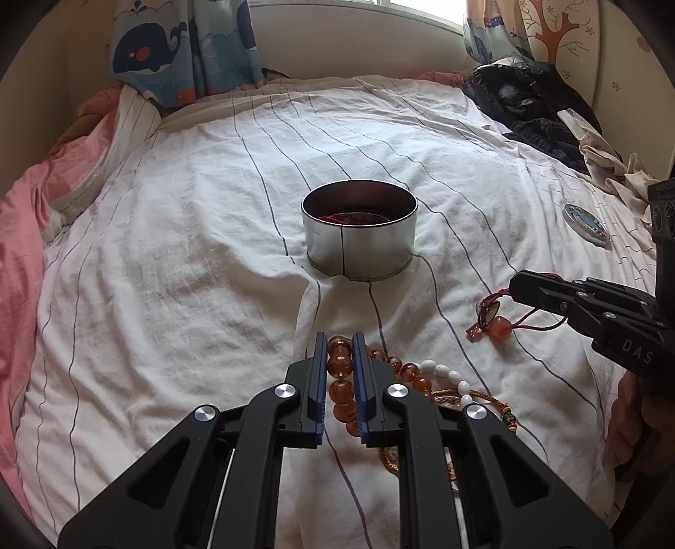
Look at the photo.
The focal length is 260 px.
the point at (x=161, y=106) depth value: 55 cm
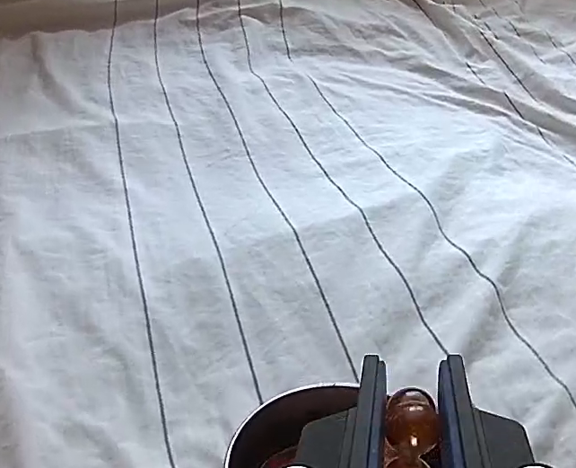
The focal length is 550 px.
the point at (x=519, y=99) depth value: 61 cm
